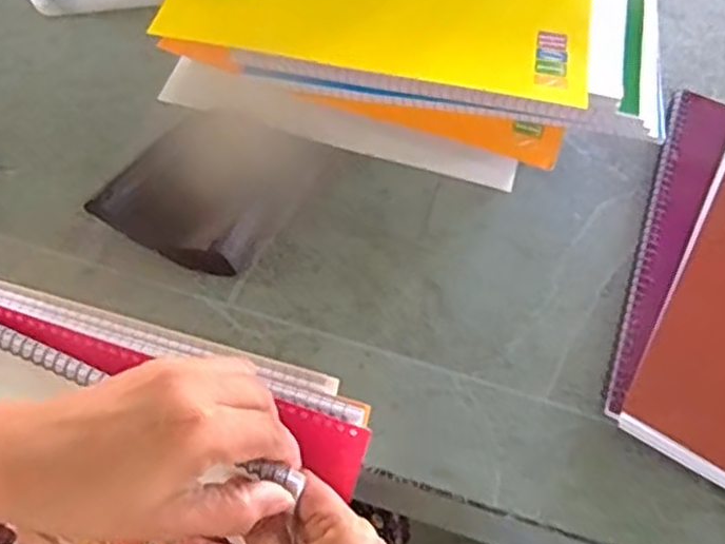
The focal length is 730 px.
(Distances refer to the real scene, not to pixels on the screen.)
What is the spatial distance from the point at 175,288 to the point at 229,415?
15.0 cm

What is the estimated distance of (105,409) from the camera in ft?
0.950

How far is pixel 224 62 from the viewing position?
42.8 centimetres

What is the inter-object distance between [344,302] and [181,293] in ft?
0.313

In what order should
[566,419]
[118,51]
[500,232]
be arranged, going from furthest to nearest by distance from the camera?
[118,51] → [500,232] → [566,419]

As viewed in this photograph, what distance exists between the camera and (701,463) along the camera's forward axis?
0.388 metres

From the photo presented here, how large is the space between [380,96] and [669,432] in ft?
0.798

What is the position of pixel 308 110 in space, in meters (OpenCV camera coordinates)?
(-0.037, -0.111, 0.487)

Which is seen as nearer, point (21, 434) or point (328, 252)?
point (21, 434)

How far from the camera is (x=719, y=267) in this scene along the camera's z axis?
0.440 metres

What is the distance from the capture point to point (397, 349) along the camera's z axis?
0.420m

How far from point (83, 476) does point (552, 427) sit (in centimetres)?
24.2

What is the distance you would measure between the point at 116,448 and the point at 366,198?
230 mm

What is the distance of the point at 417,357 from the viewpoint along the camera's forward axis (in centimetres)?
41.8

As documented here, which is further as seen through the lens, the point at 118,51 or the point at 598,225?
the point at 118,51

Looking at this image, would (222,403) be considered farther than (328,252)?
No

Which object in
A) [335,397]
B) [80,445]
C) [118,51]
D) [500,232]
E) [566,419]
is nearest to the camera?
[80,445]

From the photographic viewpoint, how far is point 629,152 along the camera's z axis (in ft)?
1.600

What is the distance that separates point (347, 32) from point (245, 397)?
0.229 meters

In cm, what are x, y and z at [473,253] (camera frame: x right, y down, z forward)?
(6.8, -1.2, 44.9)

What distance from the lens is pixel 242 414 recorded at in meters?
0.304

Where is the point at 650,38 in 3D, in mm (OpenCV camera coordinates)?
(181, -147, 448)

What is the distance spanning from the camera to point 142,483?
0.282 m
